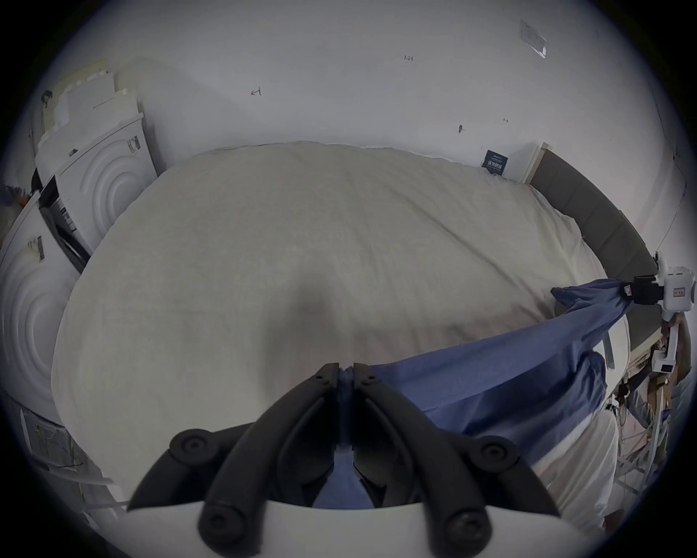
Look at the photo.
Operator: Which has more distance from the camera: point 481,279 or point 483,124?
Robot: point 483,124
Operator: How far back from the lens is point 410,341, in cm?
Robot: 26.8 centimeters
Operator: Estimate the distance that separates point 244,152 and point 218,247. Use cm.
Robot: 57.6 centimeters
